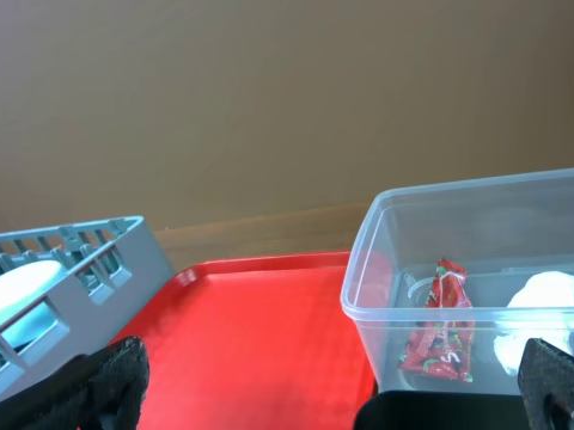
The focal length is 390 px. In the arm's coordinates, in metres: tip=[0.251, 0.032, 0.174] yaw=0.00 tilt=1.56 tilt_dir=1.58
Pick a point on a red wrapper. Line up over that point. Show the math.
Red wrapper: at (434, 357)
Going straight down, the gripper lands: below the picture
Gap right in the picture: about 0.036 m
Gap up in the picture: about 0.113 m
Picture right, in the arm's axes = (cos(yaw), sin(yaw)) = (cos(0.00), sin(0.00)) = (1.000, 0.000)
Picture up, in the arm's axes = (-sin(yaw), cos(yaw)) = (0.000, 1.000)
Move = gap right * picture right + gap up * picture up = 0.036 * (1.000, 0.000) + 0.113 * (0.000, 1.000) = (0.036, 0.113) m
New position = tip + move = (0.251, 0.032) + (0.036, 0.113) = (0.287, 0.145) m
Length of the move = sqrt(0.036^2 + 0.113^2) = 0.119 m
Lined up to begin with (within 0.02 m)? 0.119 >= 0.02, so no
